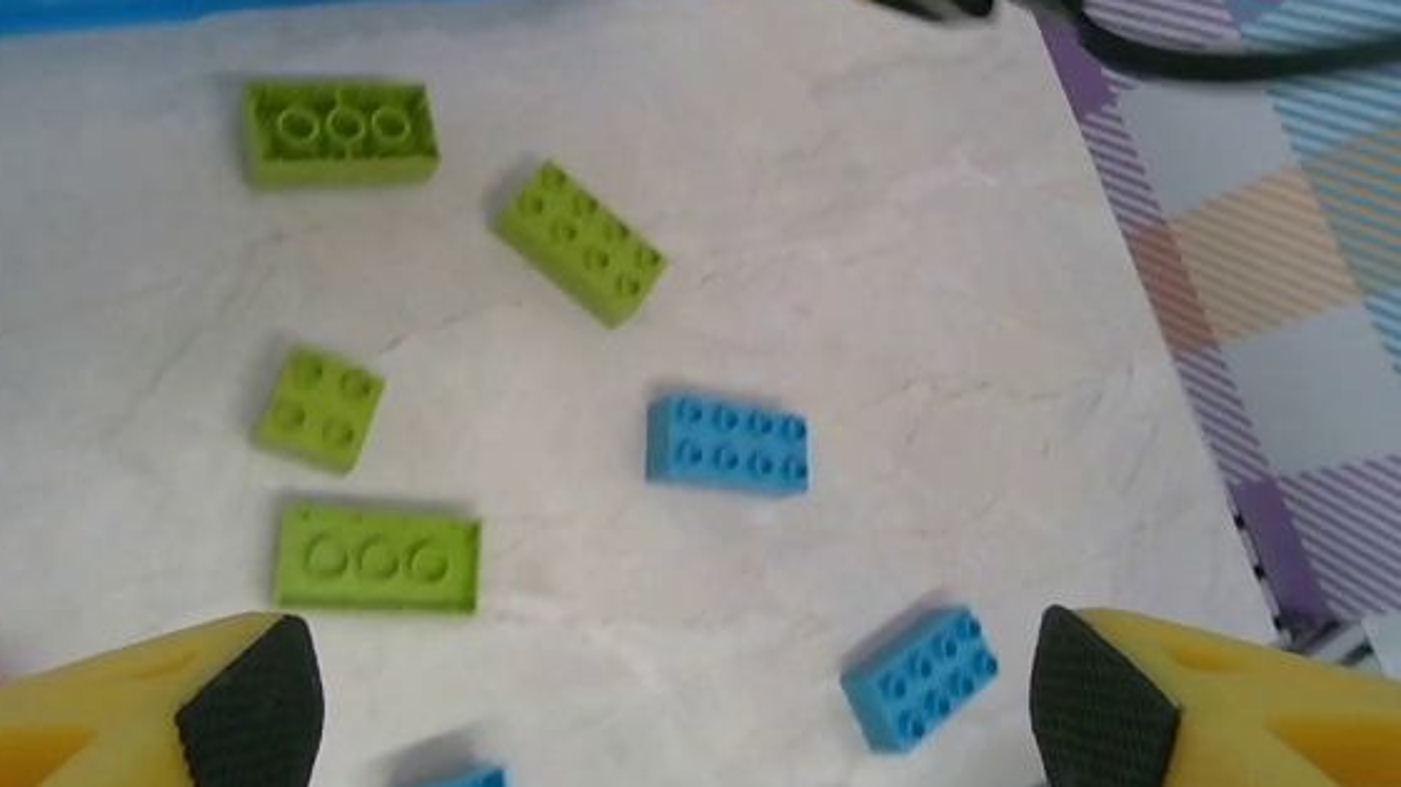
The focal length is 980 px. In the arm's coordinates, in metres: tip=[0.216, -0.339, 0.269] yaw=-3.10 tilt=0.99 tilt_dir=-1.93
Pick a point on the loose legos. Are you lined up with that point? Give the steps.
Loose legos: pixel (727, 443)
Going straight down, the gripper lands at: (241, 715)
Offset right in the image ~ 0.158 m
Offset up in the image ~ 0.098 m
Image right, in the arm's axes = (cos(yaw), sin(yaw)) = (cos(-3.10), sin(-3.10)) = (-0.999, -0.042)
Image up, in the arm's axes = (-sin(yaw), cos(yaw)) = (0.042, -0.999)
Move = offset right * image right + offset up * image up = 0.158 * (-0.999, -0.042) + 0.098 * (0.042, -0.999) = (-0.154, -0.105) m
New position = tip + move = (0.216, -0.339) + (-0.154, -0.105) = (0.062, -0.444) m
Distance to move = sqrt((-0.154)**2 + (-0.105)**2) = 0.186 m
Lined up (within 0.02 m)? 0.186 >= 0.02, so no
